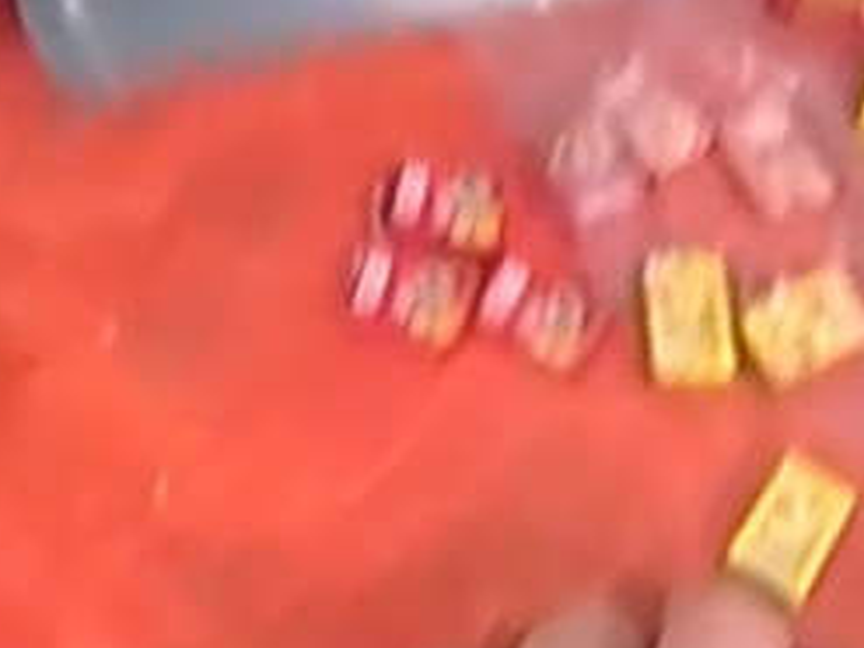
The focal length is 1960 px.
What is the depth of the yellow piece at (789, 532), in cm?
38.4
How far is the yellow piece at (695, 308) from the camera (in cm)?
40.5
